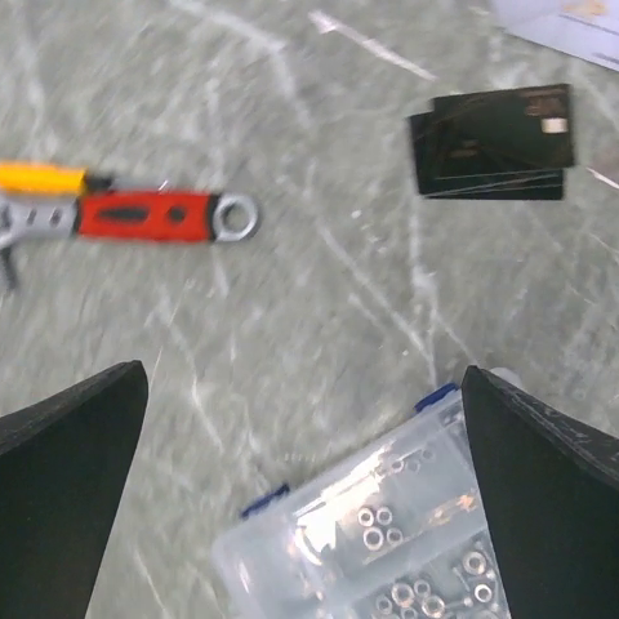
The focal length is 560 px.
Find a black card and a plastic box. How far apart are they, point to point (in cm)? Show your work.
Black card: pixel (502, 129), depth ≈ 34.6 cm
Plastic box: pixel (332, 557), depth ≈ 33.5 cm
Offset in the image plane ≈ 28.3 cm
Depth offset = 34.6 - 33.5 = 1.1 cm
Total distance = sqrt(offset in the image plane^2 + depth offset^2) = sqrt(28.3^2 + 1.1^2) = 28.3 cm
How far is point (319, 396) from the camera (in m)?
0.36
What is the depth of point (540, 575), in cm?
9.6
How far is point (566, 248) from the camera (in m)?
0.34
